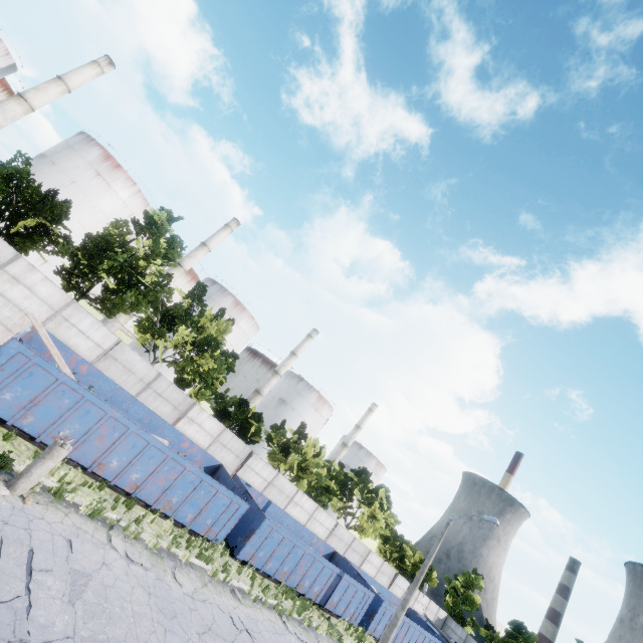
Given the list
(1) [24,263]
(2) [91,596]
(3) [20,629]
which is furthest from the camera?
(1) [24,263]

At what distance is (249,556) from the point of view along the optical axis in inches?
620

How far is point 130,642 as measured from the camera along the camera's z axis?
7.29m

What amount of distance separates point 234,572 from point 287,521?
8163mm

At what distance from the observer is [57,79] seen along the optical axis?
37.7 meters

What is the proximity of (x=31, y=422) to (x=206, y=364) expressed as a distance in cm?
1041

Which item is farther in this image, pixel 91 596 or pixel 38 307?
pixel 38 307

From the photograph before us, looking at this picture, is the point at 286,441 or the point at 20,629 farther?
the point at 286,441

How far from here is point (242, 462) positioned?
74.3 ft

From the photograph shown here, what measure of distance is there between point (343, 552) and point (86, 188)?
4947 centimetres

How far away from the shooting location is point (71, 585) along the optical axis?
7.37 m

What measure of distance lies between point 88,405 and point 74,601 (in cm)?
615

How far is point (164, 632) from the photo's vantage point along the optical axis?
8312 mm

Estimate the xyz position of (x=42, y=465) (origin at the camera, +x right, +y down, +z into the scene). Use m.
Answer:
(-7.49, 3.87, 8.63)

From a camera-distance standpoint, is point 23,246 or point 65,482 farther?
point 23,246

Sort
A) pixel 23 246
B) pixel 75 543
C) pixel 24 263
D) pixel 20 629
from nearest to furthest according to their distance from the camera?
pixel 20 629 < pixel 75 543 < pixel 24 263 < pixel 23 246

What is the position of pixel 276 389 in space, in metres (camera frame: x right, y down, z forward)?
(-8.97, 13.61, 64.50)

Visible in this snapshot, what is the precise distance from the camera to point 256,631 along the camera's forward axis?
11711 mm

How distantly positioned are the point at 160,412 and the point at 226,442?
4.99 m

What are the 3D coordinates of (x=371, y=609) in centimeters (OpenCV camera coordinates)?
(339, 1964, 2194)

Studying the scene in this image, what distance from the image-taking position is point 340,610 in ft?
64.5

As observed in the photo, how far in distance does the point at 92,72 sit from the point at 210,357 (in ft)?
140

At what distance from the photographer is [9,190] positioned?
20.4 metres
